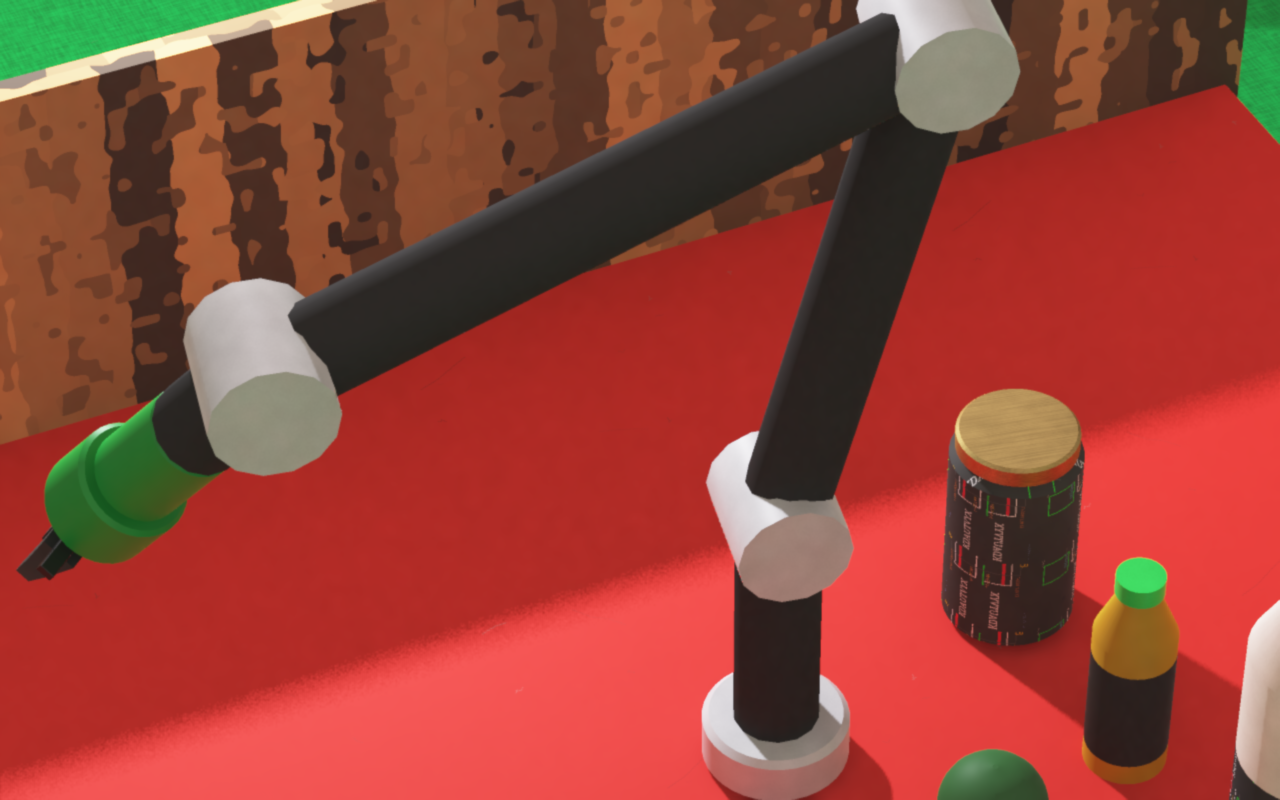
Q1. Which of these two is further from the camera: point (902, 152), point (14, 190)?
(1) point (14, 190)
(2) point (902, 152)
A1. 1

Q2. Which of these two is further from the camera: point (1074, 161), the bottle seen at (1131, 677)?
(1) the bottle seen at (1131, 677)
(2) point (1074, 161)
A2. 2

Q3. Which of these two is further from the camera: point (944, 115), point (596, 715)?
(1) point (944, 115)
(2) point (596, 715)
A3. 2

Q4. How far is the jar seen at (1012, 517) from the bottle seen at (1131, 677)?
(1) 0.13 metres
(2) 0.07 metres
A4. 1

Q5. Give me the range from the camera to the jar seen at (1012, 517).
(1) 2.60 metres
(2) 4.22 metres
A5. 1

